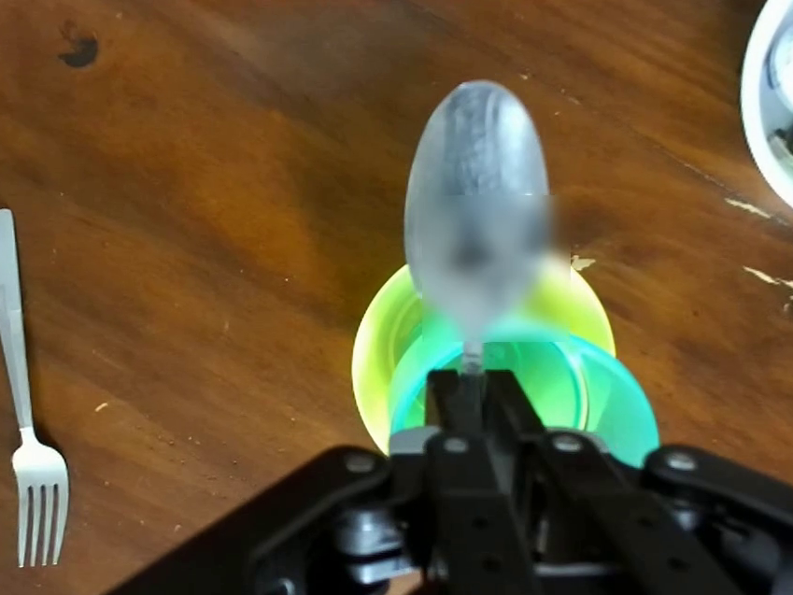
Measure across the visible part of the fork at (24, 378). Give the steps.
Real size ≈ 19.3 cm
Endpoints: (3, 209), (49, 565)
Size in the image = √((49 - 3)² + (565 - 209)²) = 359 px
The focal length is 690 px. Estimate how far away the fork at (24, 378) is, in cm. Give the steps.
Depth = focal length · real size / size in the image = 690 · 19.3 / 359 = 37.1 cm
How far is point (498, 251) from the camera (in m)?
0.17
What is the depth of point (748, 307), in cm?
35.4
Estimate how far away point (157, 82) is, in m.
0.34
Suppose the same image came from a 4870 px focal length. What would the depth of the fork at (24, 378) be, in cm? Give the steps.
Depth = focal length · real size / size in the image = 4870 · 19.3 / 359 = 261.8 cm
